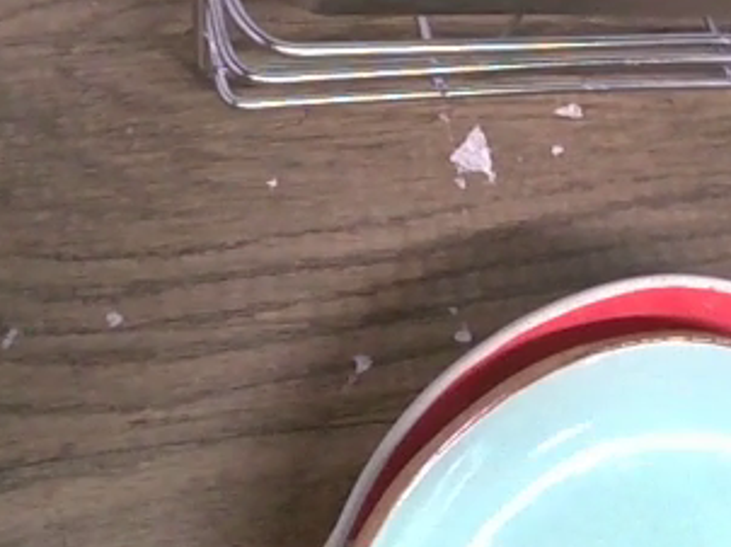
Seen from the camera, point (359, 429) lies at a depth of twenty-six centimetres.
The distance from the camera to point (386, 398) is twenty-seven centimetres.
From the lens, point (388, 298) is about twenty-eight centimetres away.
The distance between the camera and point (76, 187) comes out to twenty-five centimetres.
Along the viewing axis, point (364, 88) lies beyond point (265, 456) by four centimetres.
The camera sees point (277, 388) at a depth of twenty-six centimetres.
